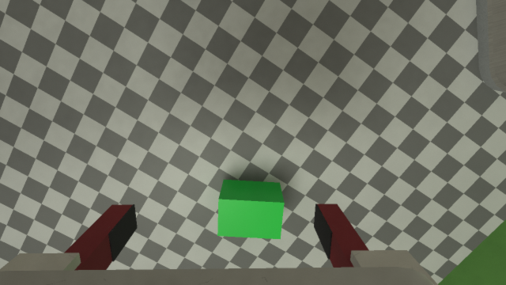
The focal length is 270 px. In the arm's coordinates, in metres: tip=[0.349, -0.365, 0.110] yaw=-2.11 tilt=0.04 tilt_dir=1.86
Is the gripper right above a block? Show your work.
Block: at (250, 209)
Going straight down, the gripper lands at: (237, 150)
Error right in the picture ≈ 0.011 m
Error up in the picture ≈ -0.039 m
Picture right, in the arm's axes = (cos(yaw), sin(yaw)) = (cos(-2.11), sin(-2.11)) = (-0.513, -0.858)
Picture up, in the arm's axes = (-sin(yaw), cos(yaw)) = (0.858, -0.513)
Move = error right × picture right + error up × picture up = 0.011 × (-0.513, -0.858) + (-0.039) × (0.858, -0.513) = (-0.039, 0.011) m
Target = tip + move = (0.349, -0.365) + (-0.039, 0.011) = (0.310, -0.354) m
Length of the move = √((-0.039)² + 0.011²) = 0.041 m
Lined up (within 0.02 m)? 0.041 ≥ 0.02, so no
